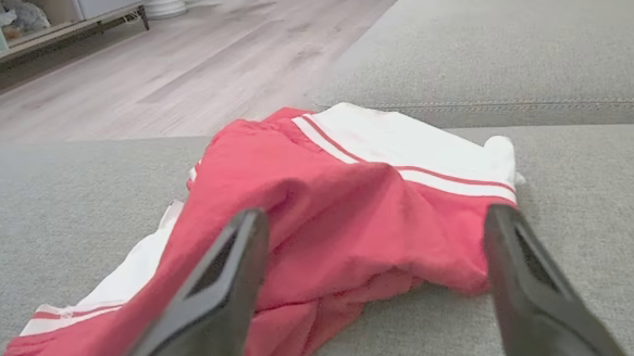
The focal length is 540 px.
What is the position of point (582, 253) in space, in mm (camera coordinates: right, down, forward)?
(131, 37, 253)

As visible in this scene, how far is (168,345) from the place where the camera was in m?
0.07

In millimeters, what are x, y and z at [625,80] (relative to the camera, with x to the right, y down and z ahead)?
(329, -104, 543)

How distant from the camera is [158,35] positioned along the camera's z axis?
9.684ft

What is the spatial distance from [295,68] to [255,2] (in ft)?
5.30

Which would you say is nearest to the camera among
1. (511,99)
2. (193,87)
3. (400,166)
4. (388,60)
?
(400,166)

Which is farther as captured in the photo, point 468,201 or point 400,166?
point 400,166

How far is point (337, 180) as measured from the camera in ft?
0.73

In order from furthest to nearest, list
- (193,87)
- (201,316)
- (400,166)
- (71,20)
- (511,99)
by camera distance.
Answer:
(71,20), (193,87), (511,99), (400,166), (201,316)

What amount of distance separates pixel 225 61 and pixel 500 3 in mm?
1558

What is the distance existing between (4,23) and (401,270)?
270.6 centimetres

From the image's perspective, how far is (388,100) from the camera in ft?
2.06

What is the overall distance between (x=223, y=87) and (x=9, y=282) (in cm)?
165.8

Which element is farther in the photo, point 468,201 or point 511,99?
point 511,99

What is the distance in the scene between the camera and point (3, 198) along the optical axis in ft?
1.45

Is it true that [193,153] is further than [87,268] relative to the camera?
Yes

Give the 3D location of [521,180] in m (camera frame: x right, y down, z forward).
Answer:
(0.127, 0.002, 0.324)

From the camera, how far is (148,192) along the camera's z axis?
1.319 feet

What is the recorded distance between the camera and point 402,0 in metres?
1.08

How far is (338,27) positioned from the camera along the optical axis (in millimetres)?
2486

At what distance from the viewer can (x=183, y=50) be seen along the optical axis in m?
2.53

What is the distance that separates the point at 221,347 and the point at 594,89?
572mm

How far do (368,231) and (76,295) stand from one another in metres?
0.17
